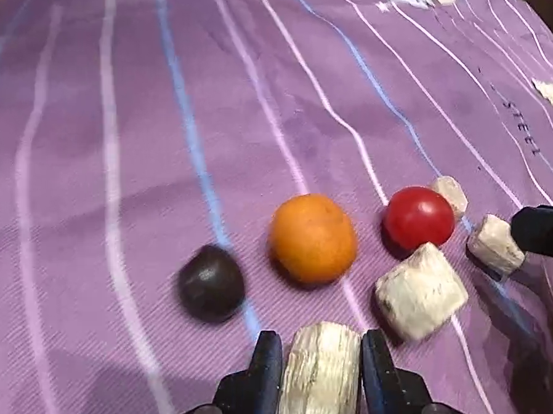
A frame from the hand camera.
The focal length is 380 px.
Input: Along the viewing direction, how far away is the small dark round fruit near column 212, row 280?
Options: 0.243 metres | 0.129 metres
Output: 0.129 metres
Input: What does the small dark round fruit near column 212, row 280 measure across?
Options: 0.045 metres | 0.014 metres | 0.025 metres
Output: 0.025 metres
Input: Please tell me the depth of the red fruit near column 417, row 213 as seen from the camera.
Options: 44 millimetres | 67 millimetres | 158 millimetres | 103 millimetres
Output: 158 millimetres
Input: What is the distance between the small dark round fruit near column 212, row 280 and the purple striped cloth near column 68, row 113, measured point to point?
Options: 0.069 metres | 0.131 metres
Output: 0.131 metres
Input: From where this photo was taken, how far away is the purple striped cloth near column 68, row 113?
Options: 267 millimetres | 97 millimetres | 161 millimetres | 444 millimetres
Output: 161 millimetres
